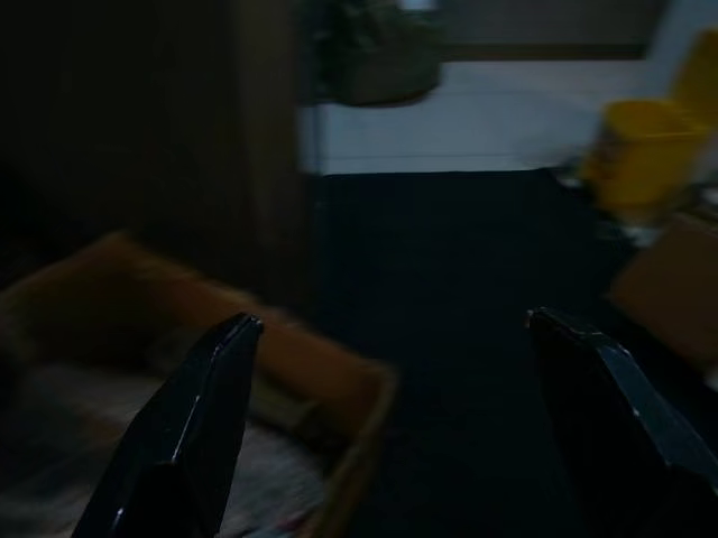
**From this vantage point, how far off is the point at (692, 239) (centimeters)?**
89.3 cm

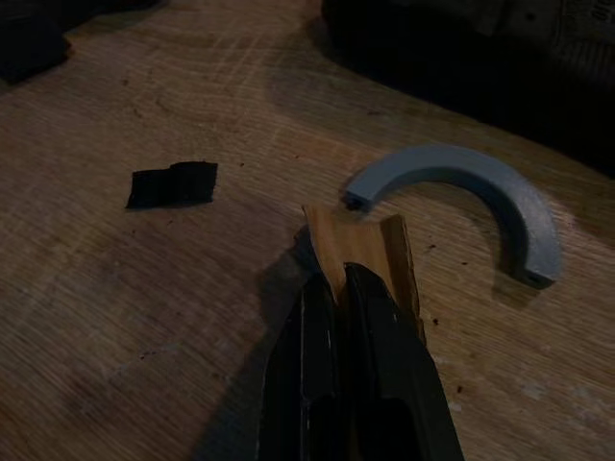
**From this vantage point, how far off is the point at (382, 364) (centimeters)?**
7.2 cm

